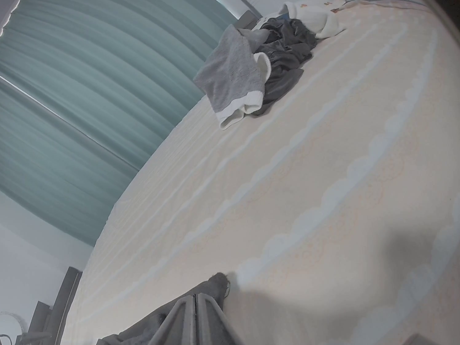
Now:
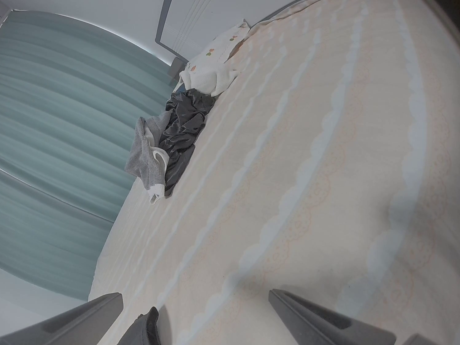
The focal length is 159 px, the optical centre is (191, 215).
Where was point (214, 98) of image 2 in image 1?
[317, 40]
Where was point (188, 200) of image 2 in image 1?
[321, 108]
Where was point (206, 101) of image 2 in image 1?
[310, 39]
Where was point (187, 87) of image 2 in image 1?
[292, 17]
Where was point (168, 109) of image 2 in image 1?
[267, 28]
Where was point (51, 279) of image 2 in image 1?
[64, 218]
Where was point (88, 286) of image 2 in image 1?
[98, 231]
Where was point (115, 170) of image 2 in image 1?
[155, 115]
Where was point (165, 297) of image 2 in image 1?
[300, 242]
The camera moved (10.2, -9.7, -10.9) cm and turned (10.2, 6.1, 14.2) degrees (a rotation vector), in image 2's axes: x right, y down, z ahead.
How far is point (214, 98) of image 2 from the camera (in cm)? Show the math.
In image 1: (317, 40)
Lens distortion: too large to triangulate
Depth by eye ≈ 39.0 cm
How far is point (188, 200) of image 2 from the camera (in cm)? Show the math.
In image 1: (321, 108)
Lens distortion: too large to triangulate
Depth by eye ≈ 26.5 cm
